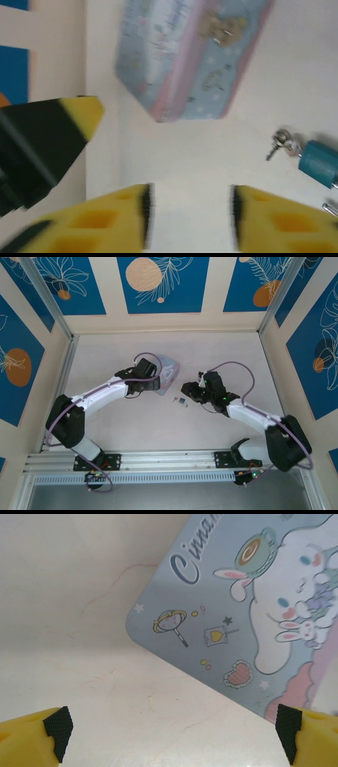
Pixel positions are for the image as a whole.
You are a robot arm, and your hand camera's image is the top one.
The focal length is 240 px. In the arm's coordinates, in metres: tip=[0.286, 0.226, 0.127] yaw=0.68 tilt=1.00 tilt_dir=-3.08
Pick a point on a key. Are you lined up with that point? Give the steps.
Key: at (280, 145)
Spot straight below the gripper: (314, 166)
Offset right in the picture ≈ -0.031 m
Offset up in the picture ≈ 0.011 m
Picture right, in the arm's axes = (cos(yaw), sin(yaw)) = (cos(0.68), sin(0.68)) = (0.778, 0.629)
Picture up, in the arm's axes = (-sin(yaw), cos(yaw)) = (-0.629, 0.778)
Move = offset right × picture right + offset up × picture up = -0.031 × (0.778, 0.629) + 0.011 × (-0.629, 0.778) = (-0.031, -0.011) m
New position = tip + move = (0.286, 0.226) + (-0.031, -0.011) = (0.255, 0.215) m
Length of the move = √((-0.031)² + (-0.011)²) = 0.033 m
Lined up (within 0.02 m)? 0.033 ≥ 0.02, so no
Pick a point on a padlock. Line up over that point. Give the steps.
Padlock: at (322, 164)
Spot straight below the gripper: (314, 166)
Offset right in the picture ≈ 0.005 m
Offset up in the picture ≈ 0.001 m
Picture right, in the arm's axes = (cos(yaw), sin(yaw)) = (cos(0.68), sin(0.68)) = (0.778, 0.629)
Picture up, in the arm's axes = (-sin(yaw), cos(yaw)) = (-0.629, 0.778)
Move = offset right × picture right + offset up × picture up = 0.005 × (0.778, 0.629) + 0.001 × (-0.629, 0.778) = (0.003, 0.004) m
New position = tip + move = (0.286, 0.226) + (0.003, 0.004) = (0.289, 0.230) m
Length of the move = √(0.003² + 0.004²) = 0.005 m
Lined up before moving (within 0.02 m)? 0.005 < 0.02, so yes
